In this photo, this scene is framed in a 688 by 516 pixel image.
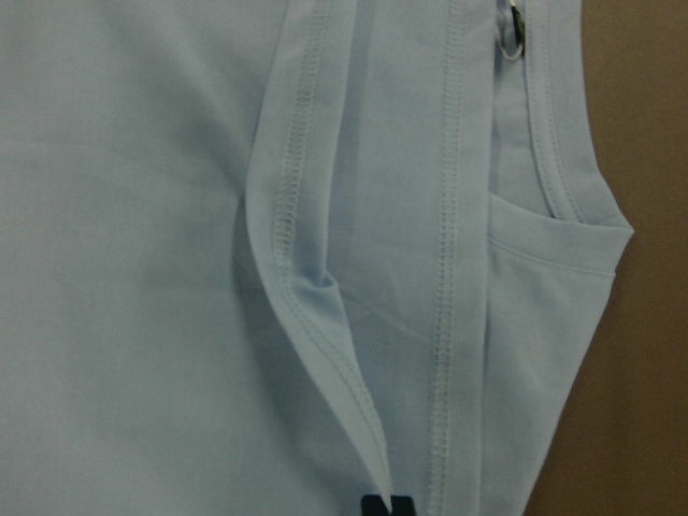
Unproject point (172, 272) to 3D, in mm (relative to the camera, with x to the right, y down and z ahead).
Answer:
(-67, 6, 194)

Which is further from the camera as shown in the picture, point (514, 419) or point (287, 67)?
point (287, 67)

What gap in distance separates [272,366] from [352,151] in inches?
3.59

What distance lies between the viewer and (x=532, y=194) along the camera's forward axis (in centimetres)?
20.1

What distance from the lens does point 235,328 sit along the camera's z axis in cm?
19.1

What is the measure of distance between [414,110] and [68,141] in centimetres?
14.3

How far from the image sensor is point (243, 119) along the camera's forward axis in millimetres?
203

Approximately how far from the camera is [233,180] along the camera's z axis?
0.200 m

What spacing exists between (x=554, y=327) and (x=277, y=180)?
4.82 inches

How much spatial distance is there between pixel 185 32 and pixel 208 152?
0.054 metres

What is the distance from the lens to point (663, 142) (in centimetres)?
20.5

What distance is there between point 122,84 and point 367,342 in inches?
5.77

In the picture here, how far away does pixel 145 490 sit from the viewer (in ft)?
0.593

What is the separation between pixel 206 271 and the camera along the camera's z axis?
19.4cm

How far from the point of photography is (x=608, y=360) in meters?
0.190

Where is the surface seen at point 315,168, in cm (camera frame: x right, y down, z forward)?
(-1.2, -3.6, 20.1)

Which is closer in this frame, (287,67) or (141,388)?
(141,388)

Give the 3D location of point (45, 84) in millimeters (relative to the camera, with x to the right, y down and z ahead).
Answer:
(-126, -72, 208)

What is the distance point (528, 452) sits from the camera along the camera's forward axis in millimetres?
184

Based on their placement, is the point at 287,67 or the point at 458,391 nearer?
the point at 458,391

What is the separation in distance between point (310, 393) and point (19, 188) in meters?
0.143
